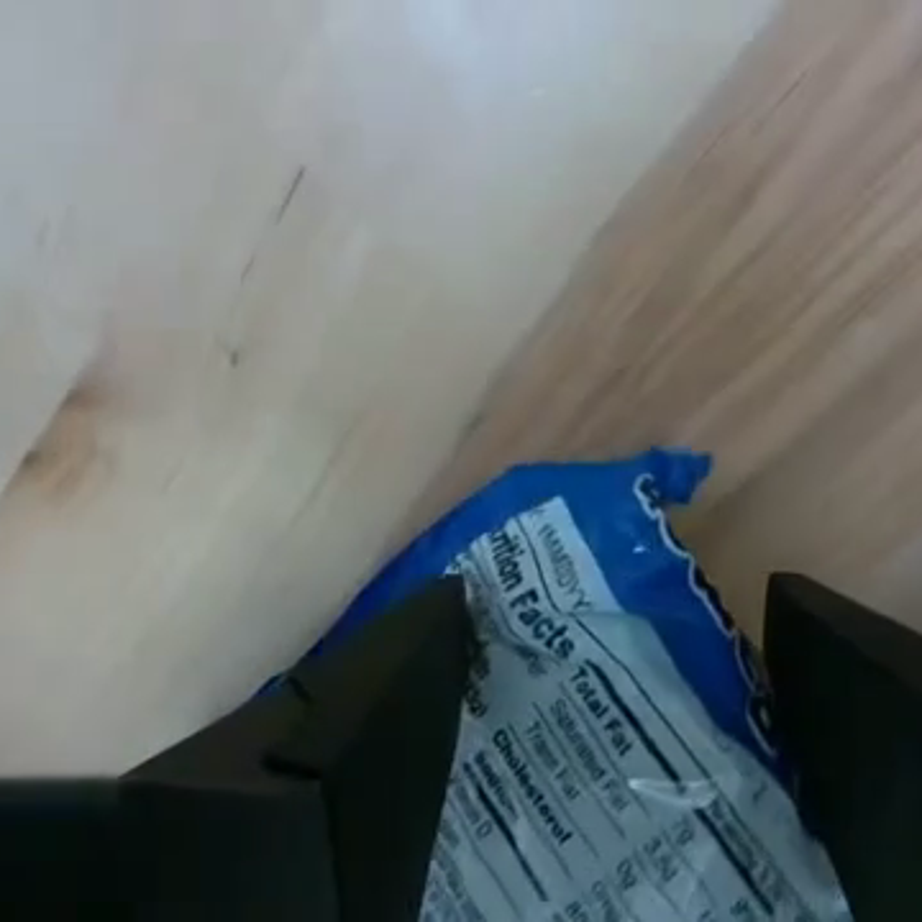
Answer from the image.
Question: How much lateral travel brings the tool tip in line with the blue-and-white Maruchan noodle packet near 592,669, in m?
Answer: Left: 0.004 m

